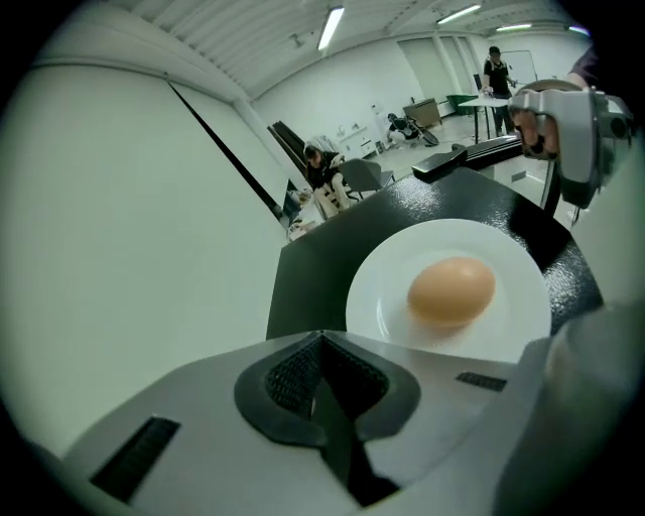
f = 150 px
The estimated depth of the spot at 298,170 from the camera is 119 inches.
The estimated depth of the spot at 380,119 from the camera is 124 inches.
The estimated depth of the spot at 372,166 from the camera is 52 inches.
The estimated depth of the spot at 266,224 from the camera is 50 inches.
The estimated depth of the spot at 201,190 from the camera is 27 inches.
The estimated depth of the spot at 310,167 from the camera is 76 inches.
